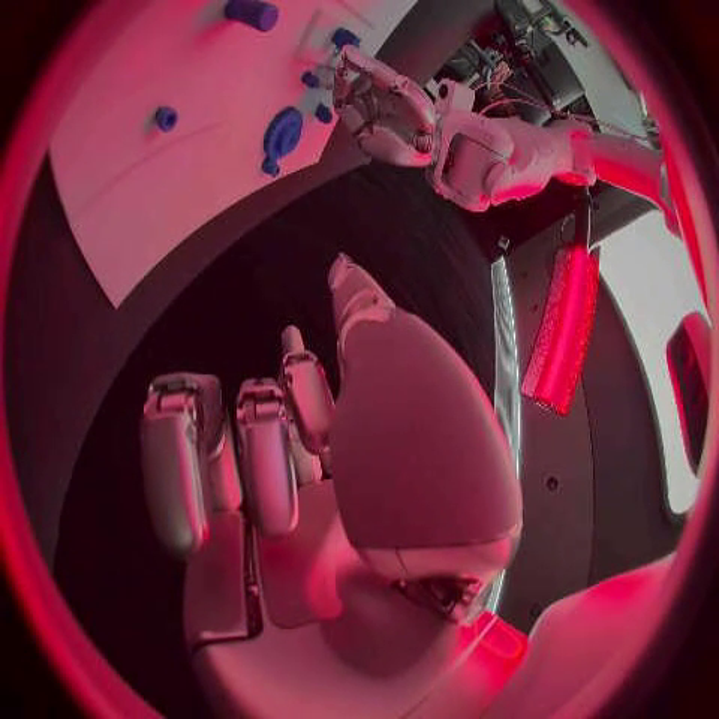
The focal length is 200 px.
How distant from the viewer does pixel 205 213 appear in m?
0.18

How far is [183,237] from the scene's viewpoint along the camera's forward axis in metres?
0.17

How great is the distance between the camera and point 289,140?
0.19 meters

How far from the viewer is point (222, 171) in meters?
0.16

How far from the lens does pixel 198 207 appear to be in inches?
6.49

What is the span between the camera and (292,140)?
0.20 m

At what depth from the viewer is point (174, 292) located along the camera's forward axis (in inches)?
8.71

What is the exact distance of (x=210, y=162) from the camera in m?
0.14

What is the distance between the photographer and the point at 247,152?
0.561ft
